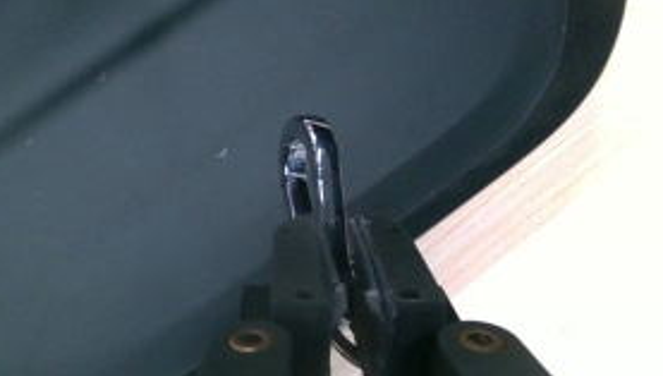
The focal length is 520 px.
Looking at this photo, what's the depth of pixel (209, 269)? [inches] 6.9
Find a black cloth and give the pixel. Not in this picture
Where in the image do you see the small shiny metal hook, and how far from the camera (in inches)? (314, 171), 4.3 in
